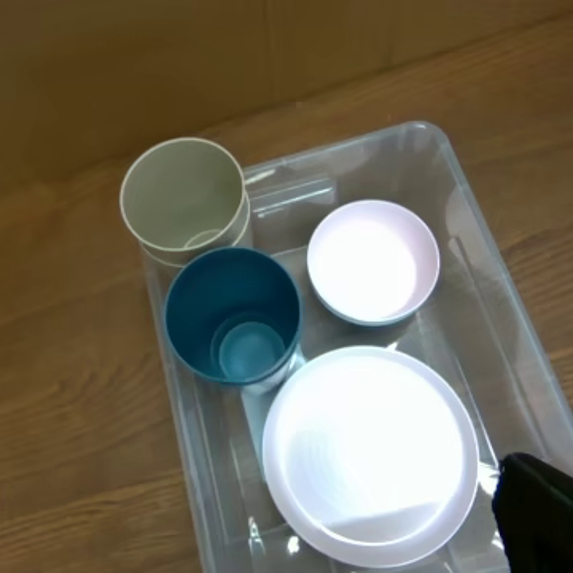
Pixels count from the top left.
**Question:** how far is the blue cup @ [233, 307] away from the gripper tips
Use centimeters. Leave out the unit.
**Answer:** 33.7

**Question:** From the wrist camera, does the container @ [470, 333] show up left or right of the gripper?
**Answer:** right

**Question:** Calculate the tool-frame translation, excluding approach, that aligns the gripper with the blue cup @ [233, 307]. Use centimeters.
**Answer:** 1.2 left / 13.2 down

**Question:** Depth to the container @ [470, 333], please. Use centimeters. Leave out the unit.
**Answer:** 48.3

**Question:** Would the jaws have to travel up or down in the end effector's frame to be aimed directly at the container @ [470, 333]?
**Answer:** down

